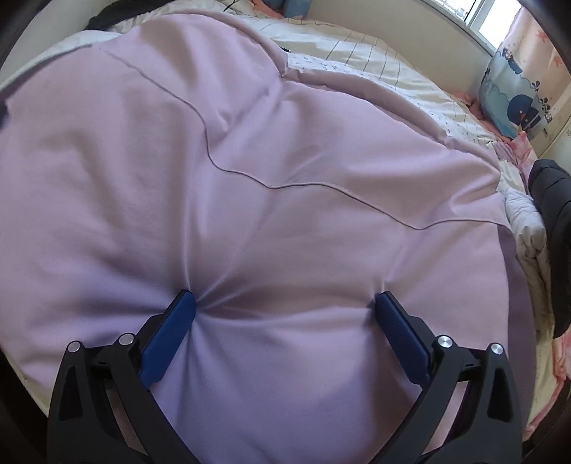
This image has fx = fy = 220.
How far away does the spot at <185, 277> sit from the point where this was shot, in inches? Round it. Maybe 4 inches.
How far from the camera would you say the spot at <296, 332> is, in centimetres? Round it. Approximately 10 centimetres.
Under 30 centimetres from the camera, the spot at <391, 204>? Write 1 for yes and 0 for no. 1
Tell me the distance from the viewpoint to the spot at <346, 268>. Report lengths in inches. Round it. Close to 4 inches.
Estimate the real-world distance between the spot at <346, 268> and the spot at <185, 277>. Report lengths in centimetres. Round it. Straight line: 8 centimetres.
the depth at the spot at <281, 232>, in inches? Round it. I'd estimate 5 inches.
